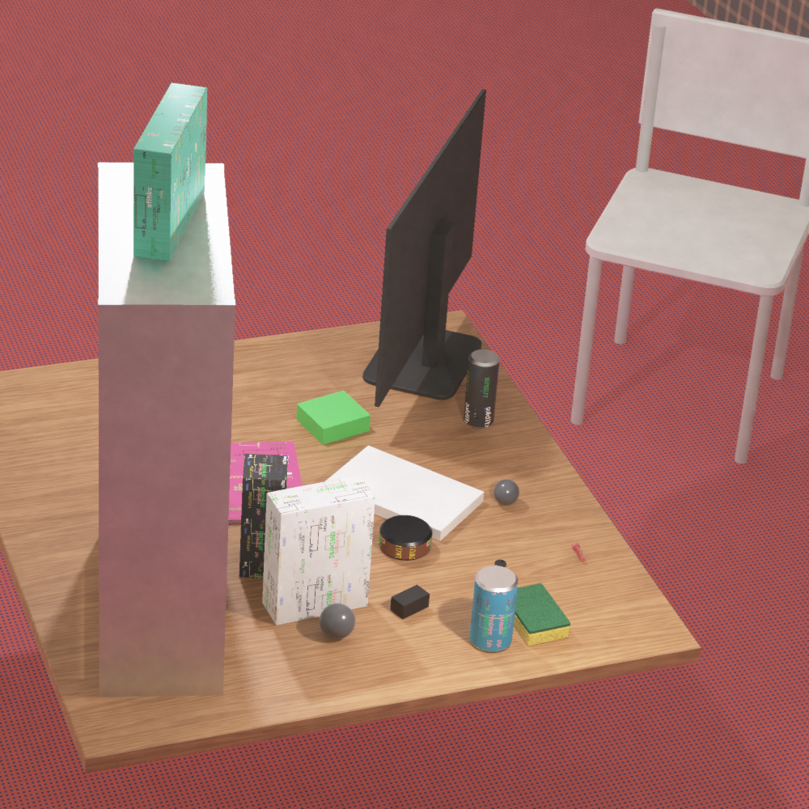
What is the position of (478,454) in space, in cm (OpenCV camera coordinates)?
(12.6, 8.5, 446.1)

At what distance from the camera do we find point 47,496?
14.037 feet

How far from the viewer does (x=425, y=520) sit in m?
4.251

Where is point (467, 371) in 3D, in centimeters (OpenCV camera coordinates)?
(11.2, -5.9, 467.2)

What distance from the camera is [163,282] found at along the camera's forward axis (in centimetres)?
355.1

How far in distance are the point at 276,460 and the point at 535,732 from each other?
114.9 centimetres

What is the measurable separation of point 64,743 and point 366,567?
1077mm

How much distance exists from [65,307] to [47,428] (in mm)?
1762

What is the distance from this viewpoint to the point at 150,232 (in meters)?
3.580

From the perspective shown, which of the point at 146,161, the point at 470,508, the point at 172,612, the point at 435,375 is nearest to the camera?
the point at 146,161

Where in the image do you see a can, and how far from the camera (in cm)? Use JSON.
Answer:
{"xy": [493, 608], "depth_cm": 395.6}

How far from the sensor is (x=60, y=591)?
4.066 meters

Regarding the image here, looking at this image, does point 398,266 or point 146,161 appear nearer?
point 146,161

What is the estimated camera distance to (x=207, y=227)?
3687 millimetres

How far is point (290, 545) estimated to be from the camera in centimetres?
395.4

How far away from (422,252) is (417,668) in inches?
33.45

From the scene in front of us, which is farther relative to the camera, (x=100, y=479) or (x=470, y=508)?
(x=470, y=508)

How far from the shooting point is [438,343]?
464.4cm
